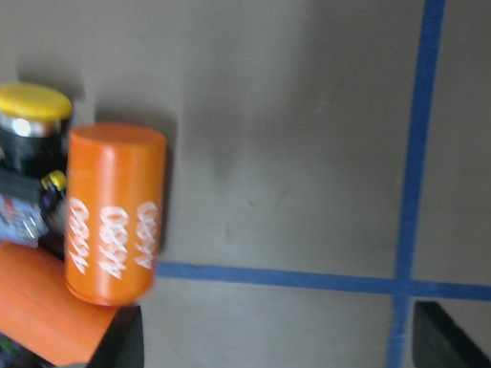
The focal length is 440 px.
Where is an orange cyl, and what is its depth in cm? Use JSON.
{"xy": [117, 160], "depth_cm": 20.6}
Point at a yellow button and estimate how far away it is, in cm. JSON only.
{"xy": [33, 102], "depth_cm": 21.9}
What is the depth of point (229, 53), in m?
0.232
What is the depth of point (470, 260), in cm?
24.8
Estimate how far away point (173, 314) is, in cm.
27.1
